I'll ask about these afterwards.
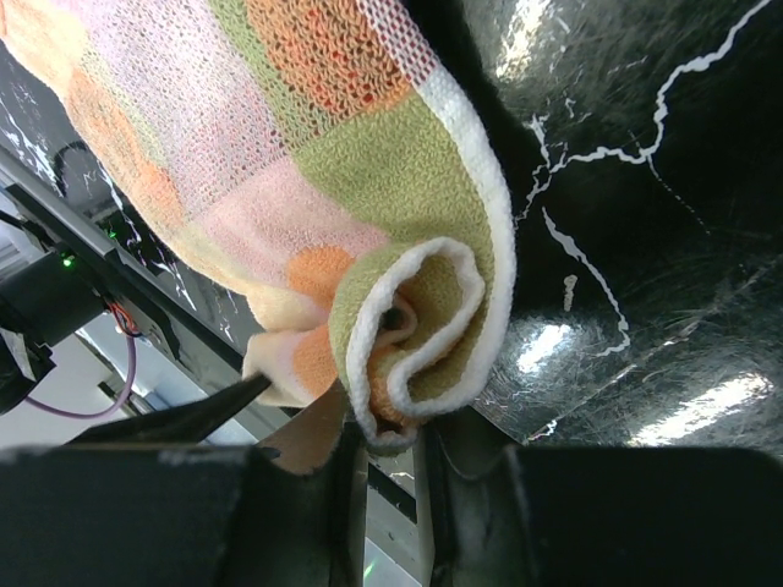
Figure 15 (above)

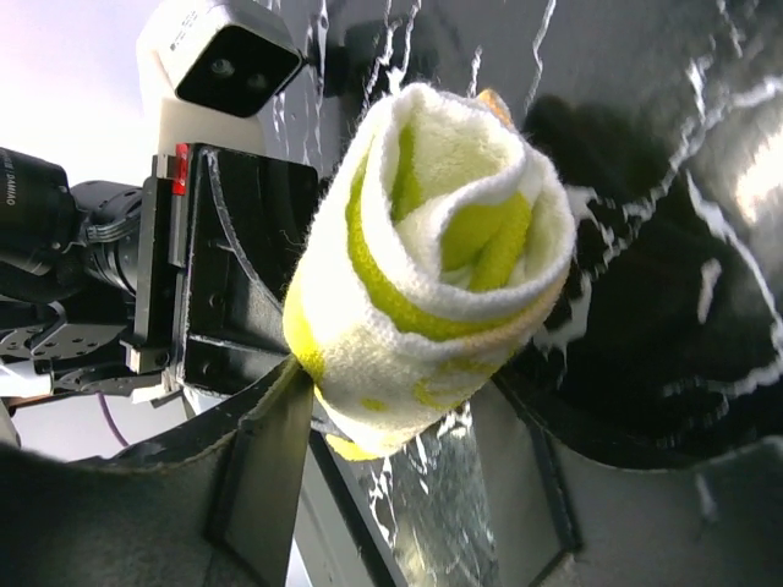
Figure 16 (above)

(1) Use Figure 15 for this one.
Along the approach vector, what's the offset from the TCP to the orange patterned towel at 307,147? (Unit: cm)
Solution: 1.4
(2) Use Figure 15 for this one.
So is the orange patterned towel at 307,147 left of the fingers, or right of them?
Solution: left
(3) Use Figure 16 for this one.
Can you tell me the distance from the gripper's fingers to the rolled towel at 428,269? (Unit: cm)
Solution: 7.3
